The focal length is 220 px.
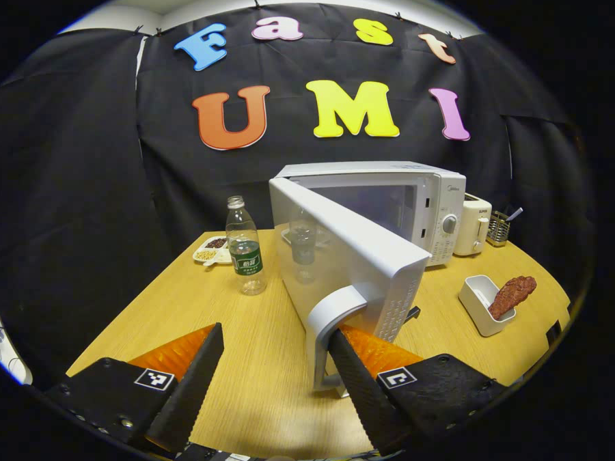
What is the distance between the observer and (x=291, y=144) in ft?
2.431

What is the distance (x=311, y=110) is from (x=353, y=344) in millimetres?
833

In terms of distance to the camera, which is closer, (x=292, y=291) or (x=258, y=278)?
(x=292, y=291)

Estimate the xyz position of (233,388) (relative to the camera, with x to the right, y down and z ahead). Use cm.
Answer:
(-8.8, 23.9, 20.5)

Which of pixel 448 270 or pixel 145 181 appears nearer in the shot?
pixel 448 270

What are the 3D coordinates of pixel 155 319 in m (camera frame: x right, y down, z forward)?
(-0.286, 0.199, 0.311)

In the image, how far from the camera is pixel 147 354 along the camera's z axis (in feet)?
0.252

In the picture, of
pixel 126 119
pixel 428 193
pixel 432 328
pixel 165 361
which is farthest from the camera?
pixel 126 119

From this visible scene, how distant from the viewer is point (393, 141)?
0.757 metres

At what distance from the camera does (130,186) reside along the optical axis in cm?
60.0

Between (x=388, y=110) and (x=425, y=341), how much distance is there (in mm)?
881

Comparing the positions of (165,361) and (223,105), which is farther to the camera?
(223,105)

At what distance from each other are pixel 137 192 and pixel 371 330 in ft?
2.880

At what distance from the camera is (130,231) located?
61.4cm

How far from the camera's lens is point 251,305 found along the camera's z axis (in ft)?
1.251

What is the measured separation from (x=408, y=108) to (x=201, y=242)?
39.72 inches

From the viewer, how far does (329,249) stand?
0.566 ft

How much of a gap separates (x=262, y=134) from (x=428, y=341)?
32.49 inches

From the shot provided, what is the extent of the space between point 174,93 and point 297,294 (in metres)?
0.938

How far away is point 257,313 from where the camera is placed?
1.178 ft

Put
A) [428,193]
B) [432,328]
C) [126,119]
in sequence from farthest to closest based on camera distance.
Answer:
[126,119], [428,193], [432,328]

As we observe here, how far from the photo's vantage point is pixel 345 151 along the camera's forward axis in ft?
2.521

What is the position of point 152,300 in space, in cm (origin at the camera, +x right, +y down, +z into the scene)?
(-33.6, 17.7, 36.7)
